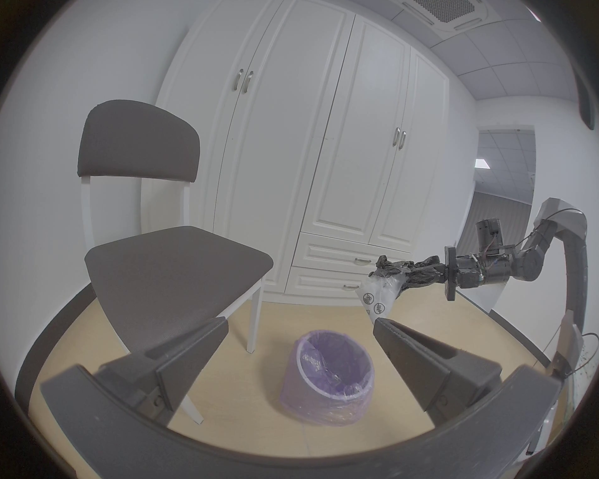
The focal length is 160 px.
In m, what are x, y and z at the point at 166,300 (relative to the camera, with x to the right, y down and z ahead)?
(-0.205, 0.093, 0.198)

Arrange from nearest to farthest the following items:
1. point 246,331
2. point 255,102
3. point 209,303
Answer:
point 209,303 → point 255,102 → point 246,331

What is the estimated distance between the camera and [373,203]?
0.796m

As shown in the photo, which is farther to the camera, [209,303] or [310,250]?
[310,250]

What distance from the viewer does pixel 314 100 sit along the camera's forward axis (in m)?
0.578

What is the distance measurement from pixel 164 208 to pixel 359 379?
3.210 feet

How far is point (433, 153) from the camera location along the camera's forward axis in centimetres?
75.4

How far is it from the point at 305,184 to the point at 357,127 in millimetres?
380

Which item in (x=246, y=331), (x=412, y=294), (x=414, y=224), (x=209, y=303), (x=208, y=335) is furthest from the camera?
(x=412, y=294)

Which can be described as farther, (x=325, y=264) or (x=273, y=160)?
(x=325, y=264)

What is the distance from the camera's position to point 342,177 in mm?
723

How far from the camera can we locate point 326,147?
2.171 feet

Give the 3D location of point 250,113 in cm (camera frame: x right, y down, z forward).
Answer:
(-20.2, -52.0, 55.5)

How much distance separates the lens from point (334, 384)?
0.375 metres

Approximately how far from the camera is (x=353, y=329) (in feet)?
2.679

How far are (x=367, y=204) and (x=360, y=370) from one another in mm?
721

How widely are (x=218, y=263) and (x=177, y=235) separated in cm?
20.5

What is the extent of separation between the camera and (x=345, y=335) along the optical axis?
48.3 centimetres

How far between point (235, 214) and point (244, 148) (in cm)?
28.5

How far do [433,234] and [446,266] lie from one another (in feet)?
3.590

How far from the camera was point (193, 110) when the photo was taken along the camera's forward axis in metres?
0.498

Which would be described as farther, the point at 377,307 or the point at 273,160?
the point at 273,160

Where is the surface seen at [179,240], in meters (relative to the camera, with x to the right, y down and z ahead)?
(-0.329, 0.003, 0.386)
